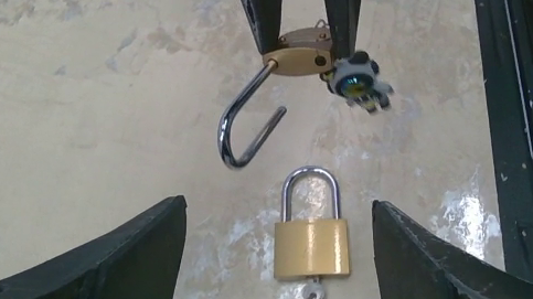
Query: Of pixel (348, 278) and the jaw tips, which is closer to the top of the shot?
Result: The jaw tips
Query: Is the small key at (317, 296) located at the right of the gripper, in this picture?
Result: Yes
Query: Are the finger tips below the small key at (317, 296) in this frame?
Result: No
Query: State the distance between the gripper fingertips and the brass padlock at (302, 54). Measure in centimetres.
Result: Around 6.8 cm
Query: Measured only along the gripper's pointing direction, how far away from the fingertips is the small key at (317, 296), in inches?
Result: Around 2.5 in
